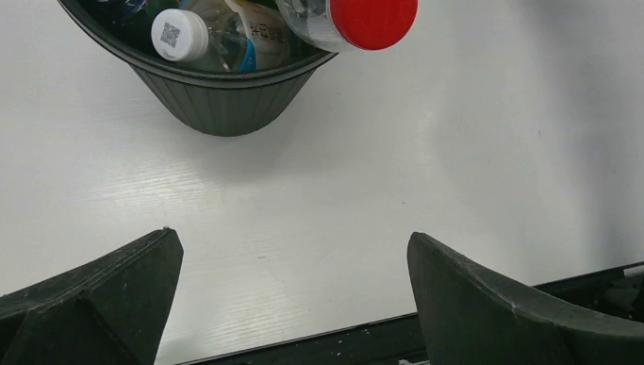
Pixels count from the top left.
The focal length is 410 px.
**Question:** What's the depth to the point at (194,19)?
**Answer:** 237 millimeters

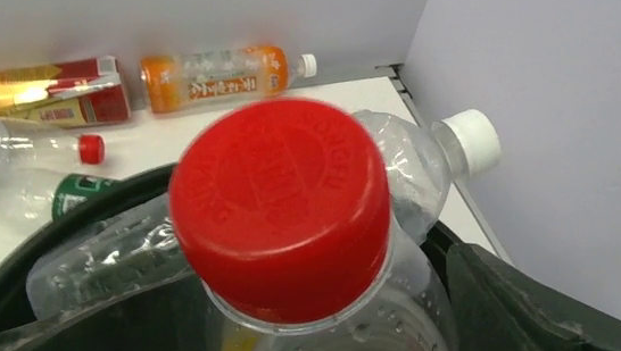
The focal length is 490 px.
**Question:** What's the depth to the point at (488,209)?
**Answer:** 642 millimeters

